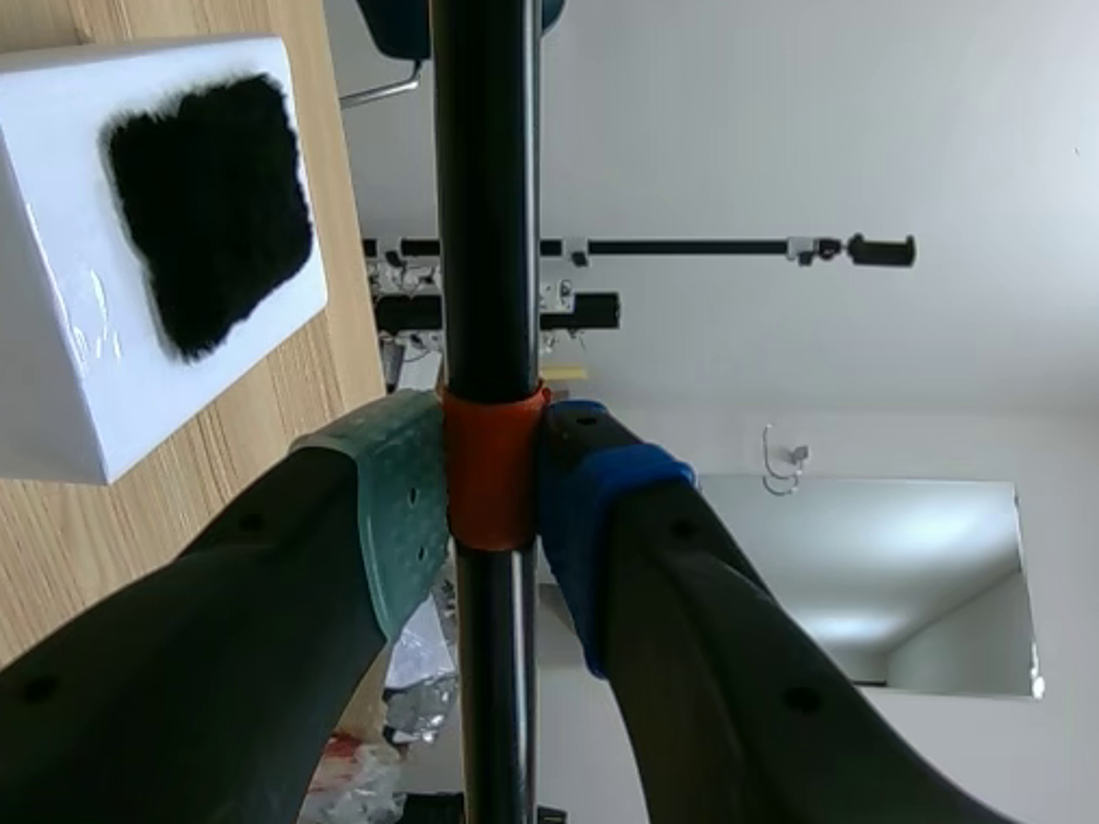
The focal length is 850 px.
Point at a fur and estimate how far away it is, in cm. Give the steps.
Pixel: (209, 213)
Edges: (181, 95), (255, 308)
Span in the image = sqrt((255 - 181)^2 + (308 - 95)^2) = 225 px
Physical span: about 7.2 cm
Depth = focal length * physical span / span in the image = 850 * 7.2 / 225 = 27.2 cm
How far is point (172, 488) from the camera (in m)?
0.396
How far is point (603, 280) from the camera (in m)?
2.108
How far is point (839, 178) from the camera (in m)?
1.710
